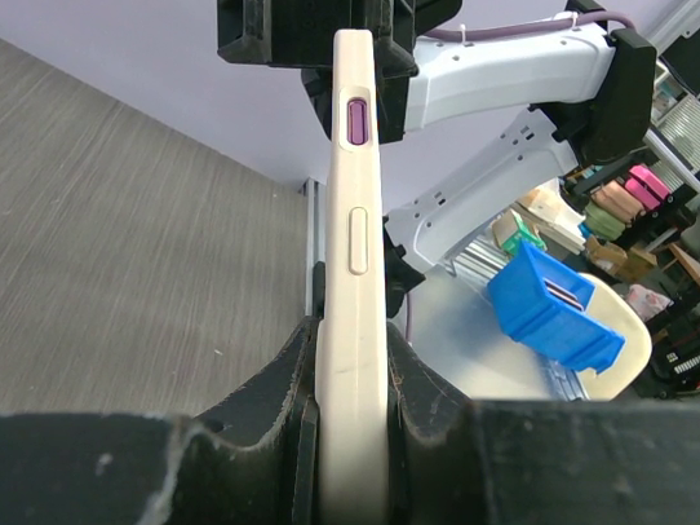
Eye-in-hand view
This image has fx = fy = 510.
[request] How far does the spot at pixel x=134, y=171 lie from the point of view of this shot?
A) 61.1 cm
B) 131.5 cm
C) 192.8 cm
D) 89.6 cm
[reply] A
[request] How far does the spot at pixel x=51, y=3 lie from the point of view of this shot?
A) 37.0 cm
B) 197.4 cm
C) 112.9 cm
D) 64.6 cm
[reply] D
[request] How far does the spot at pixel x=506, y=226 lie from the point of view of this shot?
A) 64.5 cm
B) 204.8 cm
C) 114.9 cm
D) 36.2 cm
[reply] C
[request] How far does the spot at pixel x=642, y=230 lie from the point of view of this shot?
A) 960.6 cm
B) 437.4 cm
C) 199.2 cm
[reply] B
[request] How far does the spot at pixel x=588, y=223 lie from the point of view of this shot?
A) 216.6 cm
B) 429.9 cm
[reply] B
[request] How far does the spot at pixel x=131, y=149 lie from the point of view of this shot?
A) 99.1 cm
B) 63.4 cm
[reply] B
